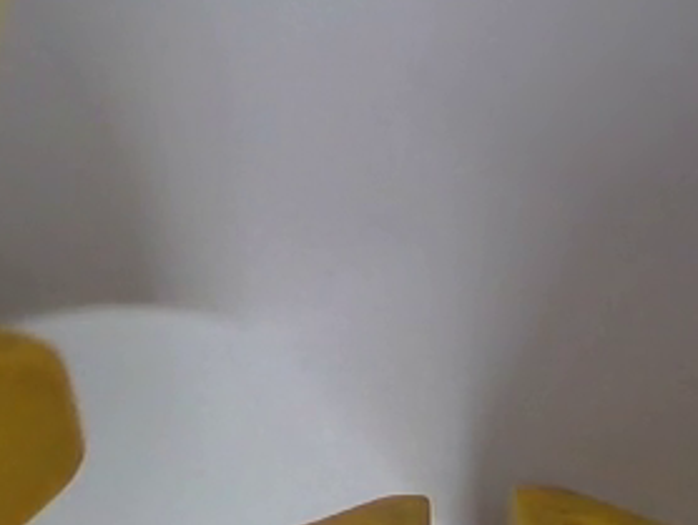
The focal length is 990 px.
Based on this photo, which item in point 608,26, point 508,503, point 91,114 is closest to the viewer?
point 608,26

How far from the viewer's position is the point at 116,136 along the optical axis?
12.2cm

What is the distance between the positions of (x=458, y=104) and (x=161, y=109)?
4.5cm

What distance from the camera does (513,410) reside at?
0.289 feet

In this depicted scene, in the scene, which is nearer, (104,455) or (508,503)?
(508,503)

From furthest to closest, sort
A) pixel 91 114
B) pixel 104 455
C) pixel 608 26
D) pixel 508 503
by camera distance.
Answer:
pixel 104 455 > pixel 91 114 > pixel 508 503 > pixel 608 26

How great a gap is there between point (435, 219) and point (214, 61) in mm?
31

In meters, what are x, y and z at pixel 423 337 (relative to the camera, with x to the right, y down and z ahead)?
(0.007, 0.007, 0.093)

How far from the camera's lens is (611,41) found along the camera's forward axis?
65 mm

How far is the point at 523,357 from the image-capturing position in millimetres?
85

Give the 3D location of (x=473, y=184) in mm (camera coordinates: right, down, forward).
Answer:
(10, -6, 81)

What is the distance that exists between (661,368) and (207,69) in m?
0.055

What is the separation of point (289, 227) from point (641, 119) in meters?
0.045

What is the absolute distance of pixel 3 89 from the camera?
140 millimetres

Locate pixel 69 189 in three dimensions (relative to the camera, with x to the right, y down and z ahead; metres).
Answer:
(-0.036, -0.010, 0.134)

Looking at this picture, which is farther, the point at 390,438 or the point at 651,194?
the point at 390,438

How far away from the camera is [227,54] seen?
98 mm

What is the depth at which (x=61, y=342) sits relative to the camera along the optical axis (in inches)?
5.35

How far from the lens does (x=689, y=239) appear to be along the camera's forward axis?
6.7 centimetres

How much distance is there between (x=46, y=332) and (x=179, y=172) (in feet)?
0.110

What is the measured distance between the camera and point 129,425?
14.7 cm

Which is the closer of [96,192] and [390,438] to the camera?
[390,438]

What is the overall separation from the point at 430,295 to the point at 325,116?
0.019m
